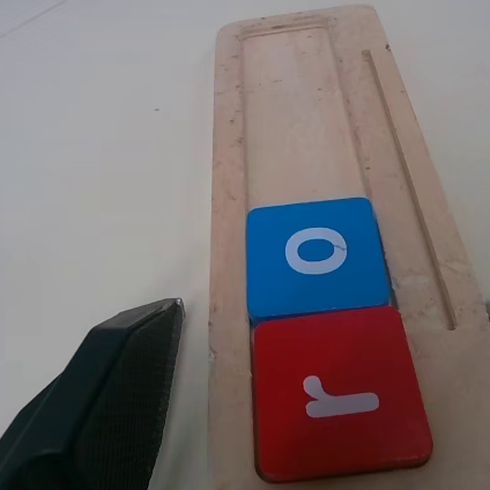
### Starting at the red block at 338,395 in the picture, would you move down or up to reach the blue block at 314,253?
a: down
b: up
b

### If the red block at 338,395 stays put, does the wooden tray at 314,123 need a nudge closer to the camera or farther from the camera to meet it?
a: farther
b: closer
b

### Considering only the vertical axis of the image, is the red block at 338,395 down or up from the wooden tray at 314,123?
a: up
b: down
b

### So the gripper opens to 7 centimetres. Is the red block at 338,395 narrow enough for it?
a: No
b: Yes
b

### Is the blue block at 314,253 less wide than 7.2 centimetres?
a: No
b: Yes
b

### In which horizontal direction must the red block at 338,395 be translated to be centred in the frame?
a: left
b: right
a

